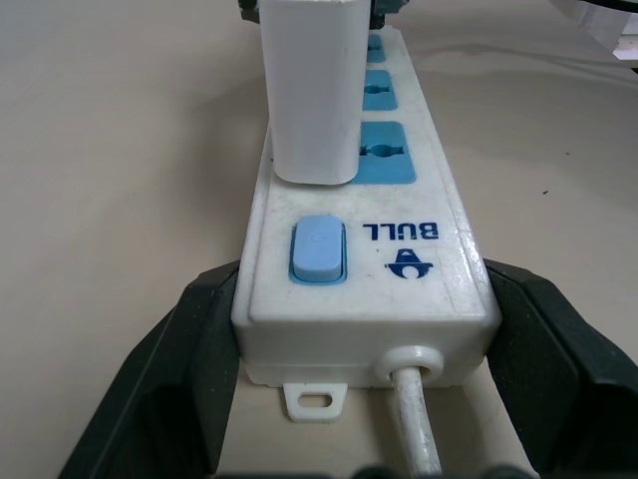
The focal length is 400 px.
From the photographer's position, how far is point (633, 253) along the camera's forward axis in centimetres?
13.0

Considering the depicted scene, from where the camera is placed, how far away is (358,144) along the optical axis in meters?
0.102

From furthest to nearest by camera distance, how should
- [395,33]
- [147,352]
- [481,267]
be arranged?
[395,33], [481,267], [147,352]

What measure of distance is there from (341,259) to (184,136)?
128mm

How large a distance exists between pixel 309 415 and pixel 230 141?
126 mm

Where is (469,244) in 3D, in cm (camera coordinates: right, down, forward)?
(3.5, 0.1, 9.1)

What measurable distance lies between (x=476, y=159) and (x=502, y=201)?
0.088 feet

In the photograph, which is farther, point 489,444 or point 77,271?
point 77,271

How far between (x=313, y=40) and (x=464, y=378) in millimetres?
84

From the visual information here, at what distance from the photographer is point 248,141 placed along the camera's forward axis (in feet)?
0.583

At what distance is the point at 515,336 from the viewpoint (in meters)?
0.079

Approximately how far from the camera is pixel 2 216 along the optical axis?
0.478ft

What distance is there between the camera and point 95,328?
11.4 cm

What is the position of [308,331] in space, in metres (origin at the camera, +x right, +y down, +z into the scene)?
(-0.002, 0.018, 0.080)

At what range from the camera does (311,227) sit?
3.62 inches

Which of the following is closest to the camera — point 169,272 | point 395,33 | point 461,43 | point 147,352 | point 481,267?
point 147,352

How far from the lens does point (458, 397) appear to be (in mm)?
100

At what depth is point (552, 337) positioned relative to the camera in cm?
6.7

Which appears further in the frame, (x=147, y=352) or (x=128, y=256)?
(x=128, y=256)

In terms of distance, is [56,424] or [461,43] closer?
[56,424]

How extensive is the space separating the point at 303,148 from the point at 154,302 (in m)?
0.067

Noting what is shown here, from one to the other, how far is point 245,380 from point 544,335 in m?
0.072

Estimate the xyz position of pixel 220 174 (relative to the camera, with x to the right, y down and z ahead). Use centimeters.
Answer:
(-4.1, -2.8, 16.2)
